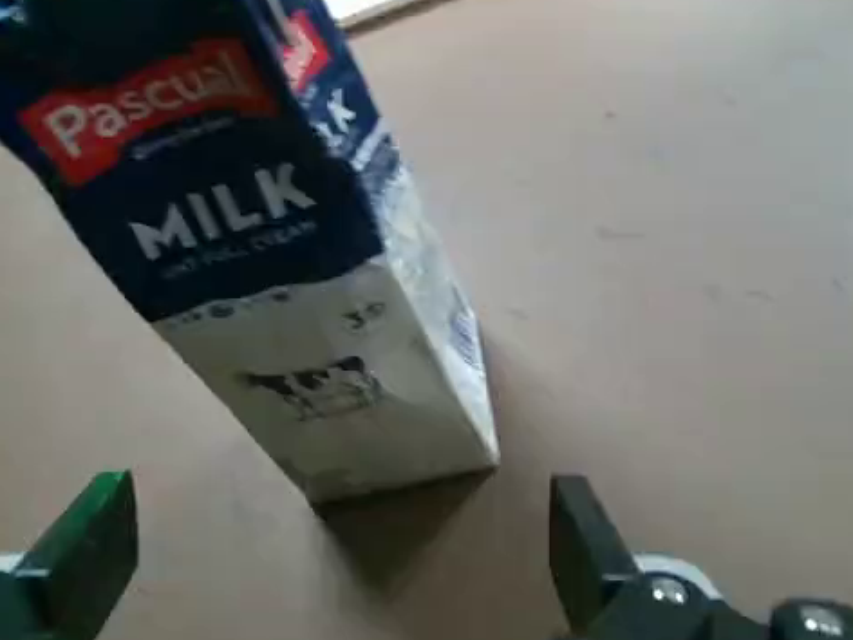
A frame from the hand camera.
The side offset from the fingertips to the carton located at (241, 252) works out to 0.027 m left.
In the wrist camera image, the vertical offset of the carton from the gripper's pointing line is 0.048 m up.
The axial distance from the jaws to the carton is 0.022 m.
